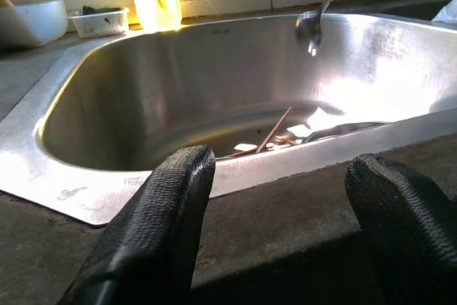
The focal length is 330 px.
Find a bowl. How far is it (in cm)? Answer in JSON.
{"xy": [30, 24], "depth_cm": 44.1}
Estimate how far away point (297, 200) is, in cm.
12.3
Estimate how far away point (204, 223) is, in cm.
11.5
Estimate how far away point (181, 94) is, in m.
0.573
